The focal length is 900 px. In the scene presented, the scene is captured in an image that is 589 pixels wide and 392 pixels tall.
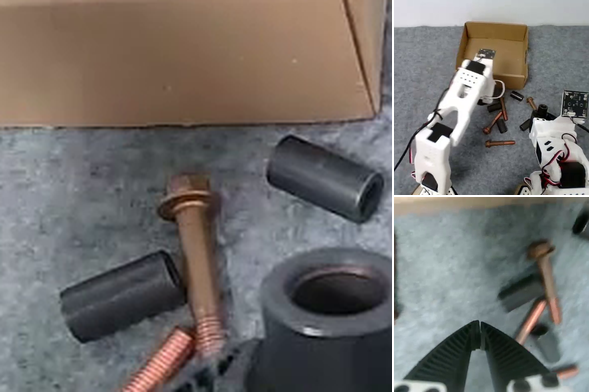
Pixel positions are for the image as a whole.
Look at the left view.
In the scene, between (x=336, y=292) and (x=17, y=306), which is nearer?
(x=336, y=292)

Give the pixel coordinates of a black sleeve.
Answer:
[336, 310]

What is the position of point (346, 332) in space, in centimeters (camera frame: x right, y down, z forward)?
(1.8, 1.7, 11.0)

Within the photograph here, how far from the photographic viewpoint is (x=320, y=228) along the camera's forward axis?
0.293m

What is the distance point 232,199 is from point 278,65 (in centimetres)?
4.9

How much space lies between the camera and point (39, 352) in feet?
0.992

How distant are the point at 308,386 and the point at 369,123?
0.203 meters

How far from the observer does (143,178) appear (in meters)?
0.324

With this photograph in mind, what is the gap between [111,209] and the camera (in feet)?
1.052

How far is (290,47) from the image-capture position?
0.282 meters

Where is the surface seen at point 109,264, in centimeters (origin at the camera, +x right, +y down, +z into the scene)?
(-2.8, 2.3, 31.0)

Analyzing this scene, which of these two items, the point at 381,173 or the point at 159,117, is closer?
the point at 381,173

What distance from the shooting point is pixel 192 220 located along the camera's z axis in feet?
0.968

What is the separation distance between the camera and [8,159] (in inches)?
13.53

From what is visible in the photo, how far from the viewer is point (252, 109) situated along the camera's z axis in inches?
12.28

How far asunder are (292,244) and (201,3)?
8.0 cm

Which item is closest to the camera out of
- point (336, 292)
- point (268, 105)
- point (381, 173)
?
point (336, 292)
